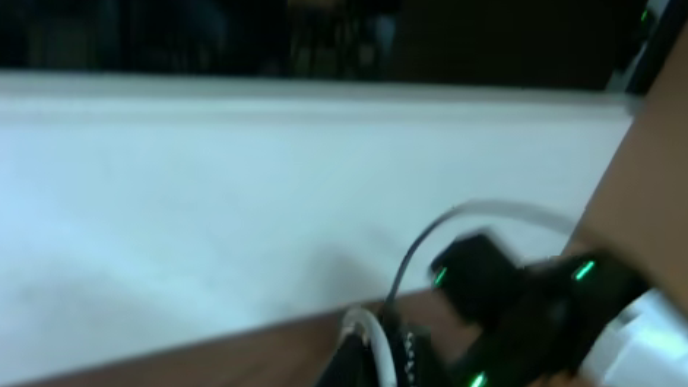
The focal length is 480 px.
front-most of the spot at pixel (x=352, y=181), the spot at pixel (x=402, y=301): the spot at pixel (x=352, y=181)
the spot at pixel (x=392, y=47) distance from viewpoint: 28 inches
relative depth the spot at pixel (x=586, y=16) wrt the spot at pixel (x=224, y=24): 9 inches
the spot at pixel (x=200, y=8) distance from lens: 23 inches
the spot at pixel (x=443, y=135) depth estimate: 27 inches
